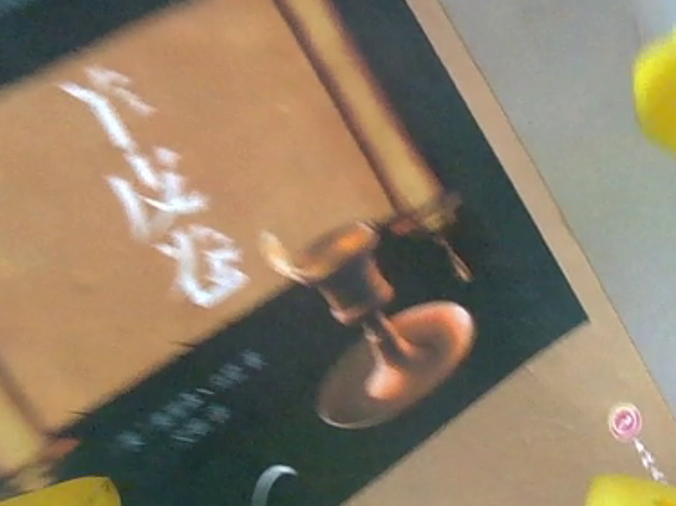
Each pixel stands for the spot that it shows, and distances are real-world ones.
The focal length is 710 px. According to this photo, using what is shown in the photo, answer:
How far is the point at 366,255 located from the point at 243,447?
45 millimetres

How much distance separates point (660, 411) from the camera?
16.3 centimetres

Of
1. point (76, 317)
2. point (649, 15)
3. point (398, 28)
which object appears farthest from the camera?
point (649, 15)

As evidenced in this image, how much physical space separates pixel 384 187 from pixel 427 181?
10mm

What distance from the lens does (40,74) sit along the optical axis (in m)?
0.132

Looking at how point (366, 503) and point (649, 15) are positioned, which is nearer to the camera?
point (366, 503)

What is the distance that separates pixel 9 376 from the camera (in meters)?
0.127

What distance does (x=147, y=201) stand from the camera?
0.447 feet

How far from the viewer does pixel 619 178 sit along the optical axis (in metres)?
0.189

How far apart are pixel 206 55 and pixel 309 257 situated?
45mm

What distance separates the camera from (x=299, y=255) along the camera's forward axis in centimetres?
14.4

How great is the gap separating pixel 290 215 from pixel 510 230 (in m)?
0.051

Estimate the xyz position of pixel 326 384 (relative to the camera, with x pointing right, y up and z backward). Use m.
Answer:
(-0.002, -0.026, -0.143)

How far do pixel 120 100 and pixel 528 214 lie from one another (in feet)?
0.296

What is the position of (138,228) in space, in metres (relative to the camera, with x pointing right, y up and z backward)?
(-0.038, 0.005, -0.135)

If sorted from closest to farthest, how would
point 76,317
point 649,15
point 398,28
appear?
point 76,317 < point 398,28 < point 649,15

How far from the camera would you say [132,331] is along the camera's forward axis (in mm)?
133

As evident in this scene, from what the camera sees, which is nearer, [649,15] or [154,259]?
[154,259]

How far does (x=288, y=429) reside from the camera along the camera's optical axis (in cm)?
14.0

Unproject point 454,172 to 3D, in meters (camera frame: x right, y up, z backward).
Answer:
(0.026, 0.018, -0.156)

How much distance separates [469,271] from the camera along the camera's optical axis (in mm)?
155
